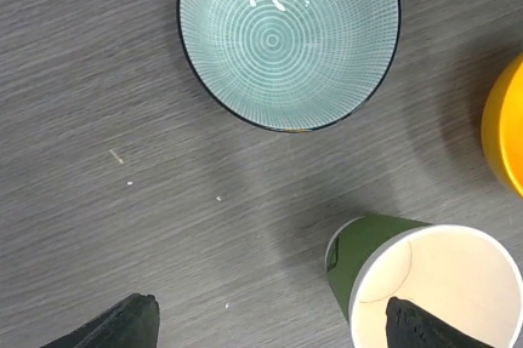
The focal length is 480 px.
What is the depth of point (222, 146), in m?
0.30
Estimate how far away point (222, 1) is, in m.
0.26
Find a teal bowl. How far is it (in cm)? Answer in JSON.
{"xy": [289, 33], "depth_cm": 27.9}
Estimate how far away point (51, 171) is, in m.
0.29
